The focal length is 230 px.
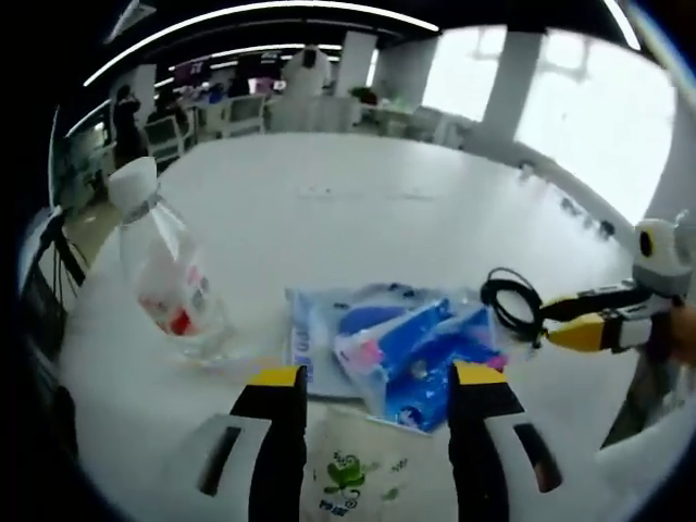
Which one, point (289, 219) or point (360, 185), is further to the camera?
point (360, 185)

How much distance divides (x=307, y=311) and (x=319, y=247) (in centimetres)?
11.9

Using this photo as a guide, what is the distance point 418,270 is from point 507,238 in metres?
0.264

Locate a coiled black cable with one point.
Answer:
[509,310]

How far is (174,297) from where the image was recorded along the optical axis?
98 millimetres

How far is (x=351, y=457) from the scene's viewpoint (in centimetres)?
9.3

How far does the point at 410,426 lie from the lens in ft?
0.447

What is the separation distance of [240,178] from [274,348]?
41.7cm

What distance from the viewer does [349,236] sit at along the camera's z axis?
333 mm

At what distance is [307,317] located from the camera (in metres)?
0.203

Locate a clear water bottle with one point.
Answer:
(163, 272)

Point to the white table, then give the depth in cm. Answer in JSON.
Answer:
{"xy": [381, 207], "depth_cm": 41.4}

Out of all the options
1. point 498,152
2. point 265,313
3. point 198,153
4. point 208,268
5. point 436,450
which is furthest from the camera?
point 498,152

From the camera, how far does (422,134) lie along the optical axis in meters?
2.606

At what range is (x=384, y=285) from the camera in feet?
0.856

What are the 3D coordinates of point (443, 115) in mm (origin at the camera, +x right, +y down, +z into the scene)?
(912, -1913, 2366)

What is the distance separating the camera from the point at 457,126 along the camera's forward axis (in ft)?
7.798

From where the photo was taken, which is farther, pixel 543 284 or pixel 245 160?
pixel 245 160

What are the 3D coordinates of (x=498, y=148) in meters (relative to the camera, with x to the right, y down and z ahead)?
(1.584, -1.474, 2.276)

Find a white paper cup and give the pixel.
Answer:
[349, 479]

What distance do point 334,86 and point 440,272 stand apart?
5590mm
